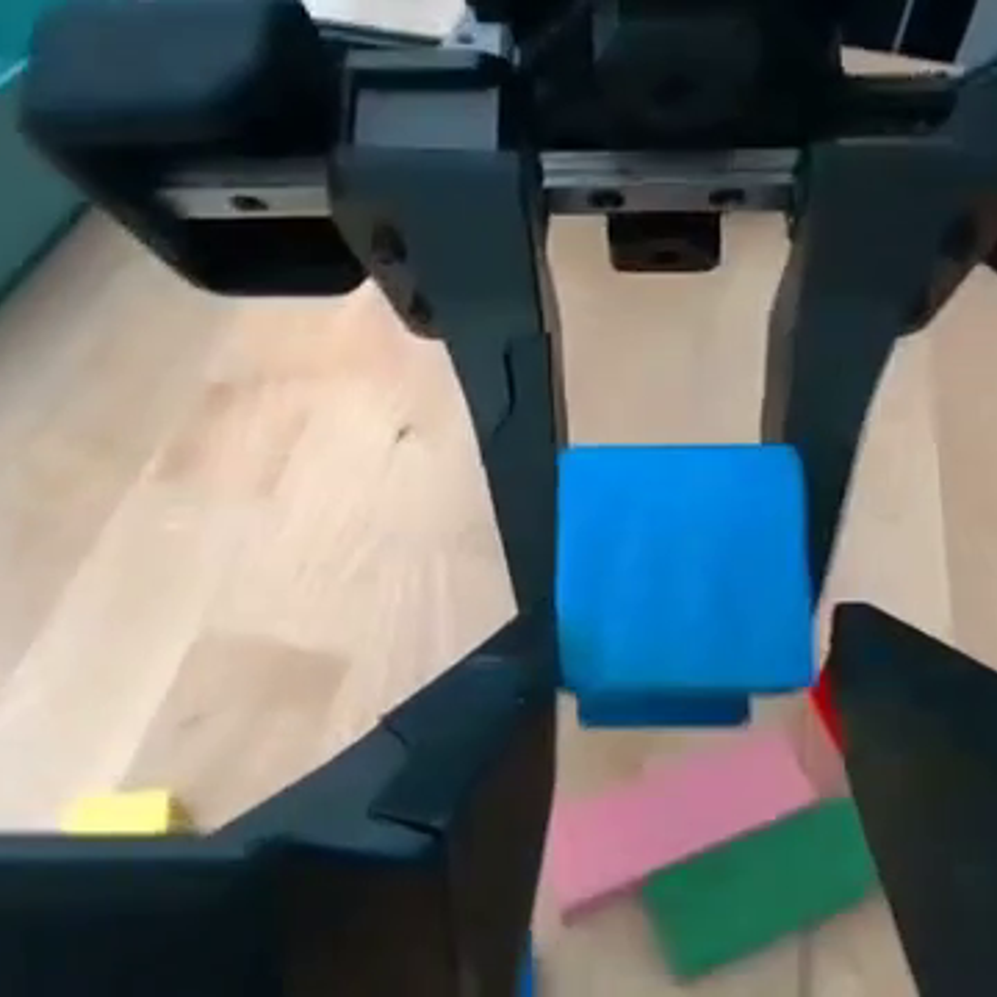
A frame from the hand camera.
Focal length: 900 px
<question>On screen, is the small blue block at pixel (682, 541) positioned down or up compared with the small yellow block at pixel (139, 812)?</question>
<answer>up</answer>
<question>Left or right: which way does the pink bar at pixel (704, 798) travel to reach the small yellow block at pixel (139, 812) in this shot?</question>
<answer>left</answer>
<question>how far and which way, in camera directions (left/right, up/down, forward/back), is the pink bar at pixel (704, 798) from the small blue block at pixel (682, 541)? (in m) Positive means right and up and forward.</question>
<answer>0.018, -0.074, 0.135</answer>
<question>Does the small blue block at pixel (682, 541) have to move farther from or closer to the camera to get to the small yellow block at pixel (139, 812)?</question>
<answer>farther</answer>
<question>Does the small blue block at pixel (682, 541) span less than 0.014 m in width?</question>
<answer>no</answer>
